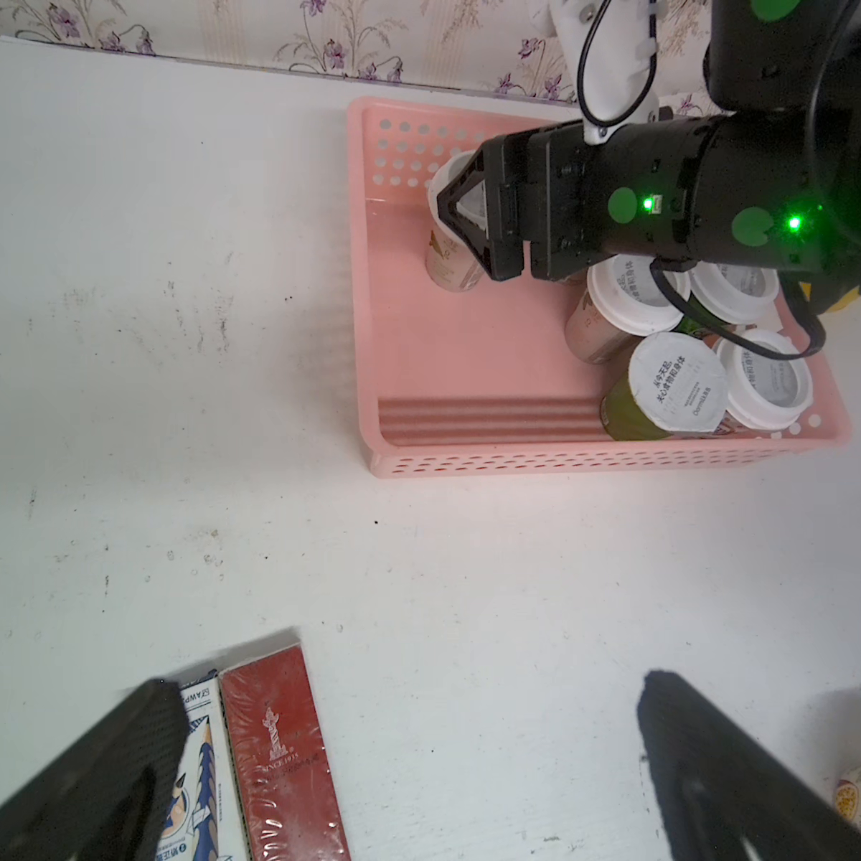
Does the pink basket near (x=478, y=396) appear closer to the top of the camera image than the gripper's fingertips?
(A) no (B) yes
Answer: B
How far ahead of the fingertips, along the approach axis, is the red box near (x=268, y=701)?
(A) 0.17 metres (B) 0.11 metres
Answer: B
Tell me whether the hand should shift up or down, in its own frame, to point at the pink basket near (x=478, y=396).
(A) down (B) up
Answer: A
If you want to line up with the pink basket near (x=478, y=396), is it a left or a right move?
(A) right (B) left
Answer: A
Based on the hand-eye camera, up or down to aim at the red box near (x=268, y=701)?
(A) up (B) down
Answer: B
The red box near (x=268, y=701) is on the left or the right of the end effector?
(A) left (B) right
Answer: A
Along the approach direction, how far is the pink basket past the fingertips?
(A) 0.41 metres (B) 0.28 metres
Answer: B
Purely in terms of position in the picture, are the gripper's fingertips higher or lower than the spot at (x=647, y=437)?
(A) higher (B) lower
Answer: B
